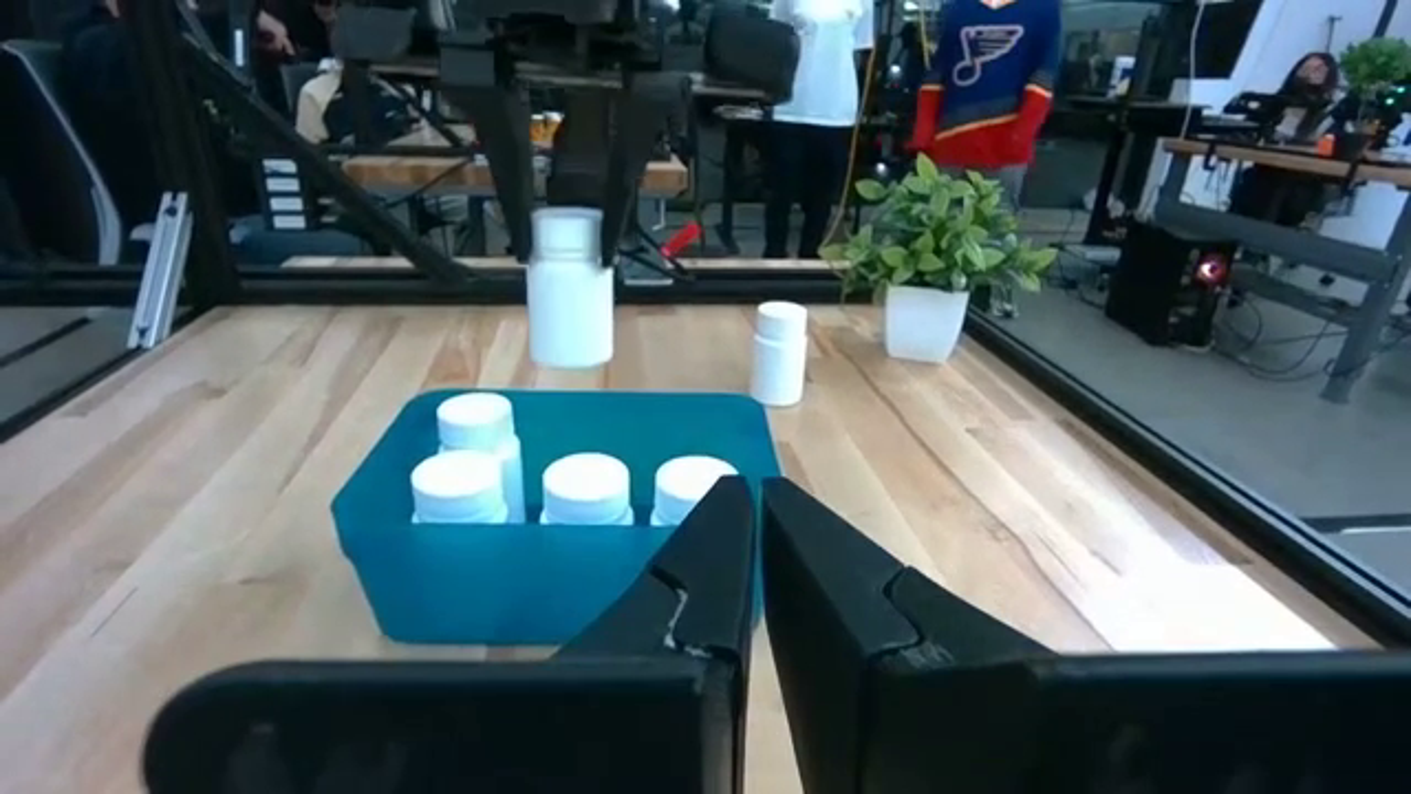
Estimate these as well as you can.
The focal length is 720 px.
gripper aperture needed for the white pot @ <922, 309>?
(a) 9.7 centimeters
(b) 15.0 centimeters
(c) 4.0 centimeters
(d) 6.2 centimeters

(d)

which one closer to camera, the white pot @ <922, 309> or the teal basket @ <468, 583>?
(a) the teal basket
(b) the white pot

(a)

